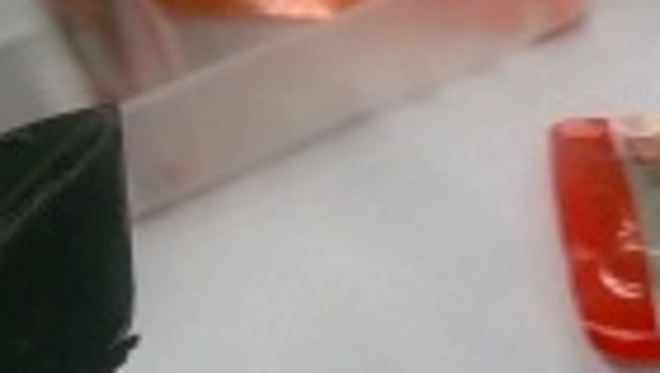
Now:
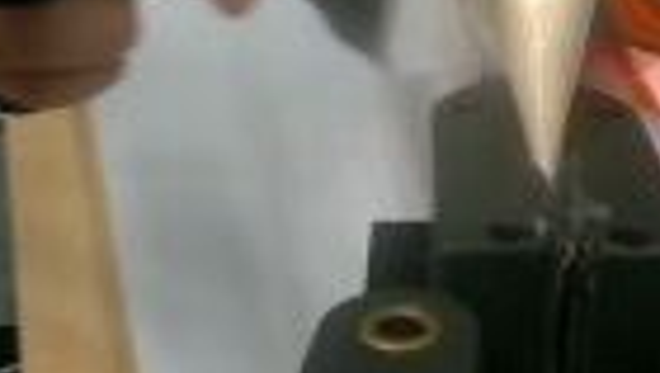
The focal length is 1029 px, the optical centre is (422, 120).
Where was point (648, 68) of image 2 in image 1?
out of view
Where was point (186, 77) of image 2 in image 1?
out of view
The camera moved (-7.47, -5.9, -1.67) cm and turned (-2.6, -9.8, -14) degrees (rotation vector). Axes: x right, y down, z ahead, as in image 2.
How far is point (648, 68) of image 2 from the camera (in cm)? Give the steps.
Match in image 1: out of view, so can't triangulate
Estimated depth ≈ 41.4 cm
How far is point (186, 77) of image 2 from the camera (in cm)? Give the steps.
Match in image 1: out of view, so can't triangulate
Estimated depth ≈ 43.9 cm
